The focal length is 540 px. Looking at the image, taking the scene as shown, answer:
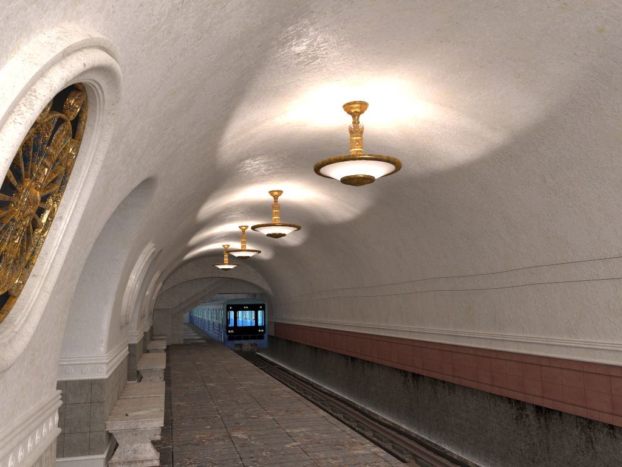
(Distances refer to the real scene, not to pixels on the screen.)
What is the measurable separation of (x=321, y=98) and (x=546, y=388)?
4.89 metres

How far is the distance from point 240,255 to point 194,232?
2236 millimetres

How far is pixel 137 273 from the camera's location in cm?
710

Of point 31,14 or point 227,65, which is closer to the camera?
point 31,14

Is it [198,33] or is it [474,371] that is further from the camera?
[474,371]

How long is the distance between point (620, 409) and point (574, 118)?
3.33m

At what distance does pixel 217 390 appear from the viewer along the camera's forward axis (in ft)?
36.9

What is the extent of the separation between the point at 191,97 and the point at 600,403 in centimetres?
580

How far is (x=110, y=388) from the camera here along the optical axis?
20.6 ft

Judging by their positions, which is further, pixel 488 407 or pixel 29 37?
pixel 488 407

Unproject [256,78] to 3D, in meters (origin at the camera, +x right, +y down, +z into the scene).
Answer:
(-0.46, -1.29, 4.48)

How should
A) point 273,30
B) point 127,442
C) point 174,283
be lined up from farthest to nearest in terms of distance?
1. point 174,283
2. point 127,442
3. point 273,30

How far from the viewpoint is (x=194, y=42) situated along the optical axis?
289cm

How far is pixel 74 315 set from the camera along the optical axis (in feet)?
19.0

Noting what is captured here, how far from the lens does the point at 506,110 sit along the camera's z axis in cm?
568

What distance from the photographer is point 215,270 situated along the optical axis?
24595 mm

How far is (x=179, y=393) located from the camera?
10.9 m

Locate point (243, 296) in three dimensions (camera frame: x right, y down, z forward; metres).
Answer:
(-4.35, 4.04, 34.59)

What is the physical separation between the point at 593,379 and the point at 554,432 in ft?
3.95

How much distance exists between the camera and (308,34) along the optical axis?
13.5ft

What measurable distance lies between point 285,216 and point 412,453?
20.7 ft

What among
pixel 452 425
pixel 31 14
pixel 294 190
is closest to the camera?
pixel 31 14

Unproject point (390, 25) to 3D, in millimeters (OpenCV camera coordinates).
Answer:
(658, -1709, 4438)
